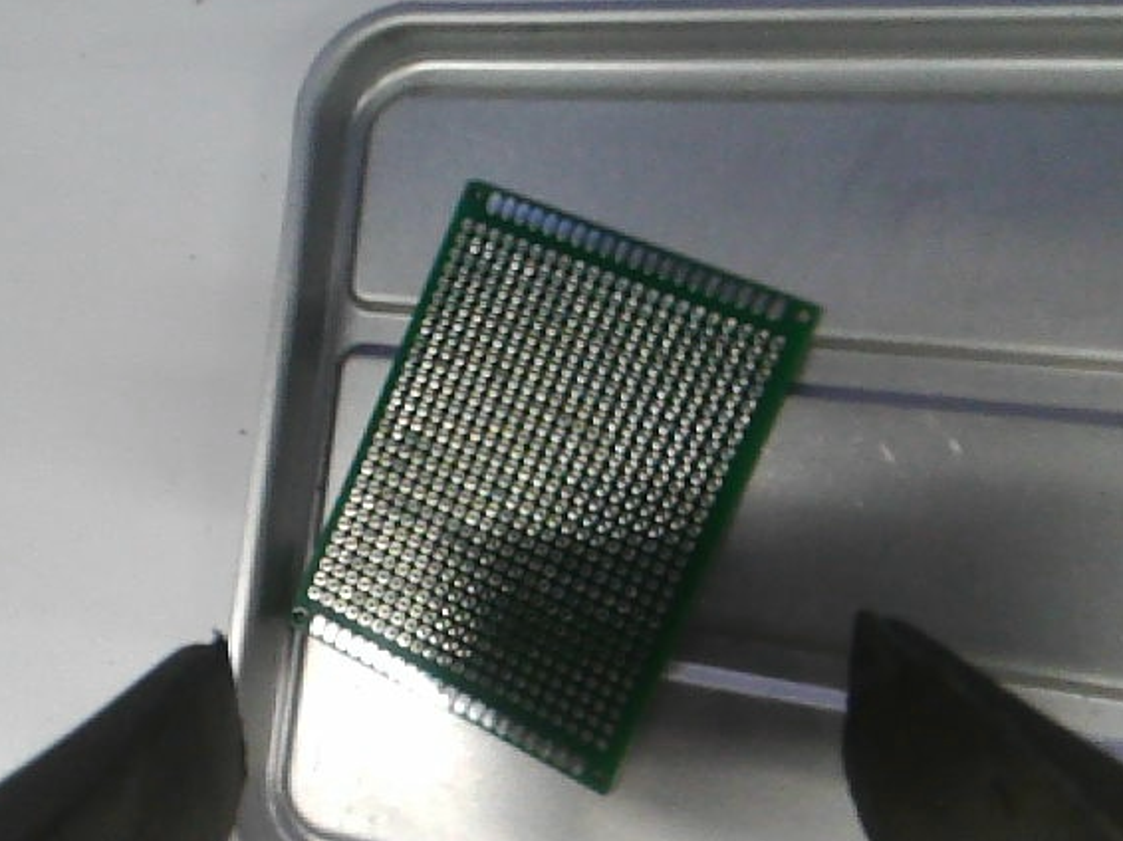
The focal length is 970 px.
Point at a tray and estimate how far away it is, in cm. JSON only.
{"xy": [941, 173], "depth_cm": 14.5}
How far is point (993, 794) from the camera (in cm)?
8.4
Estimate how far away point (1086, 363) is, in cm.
13.8
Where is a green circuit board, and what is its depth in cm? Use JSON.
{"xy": [584, 389], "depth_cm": 15.7}
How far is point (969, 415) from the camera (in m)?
0.142
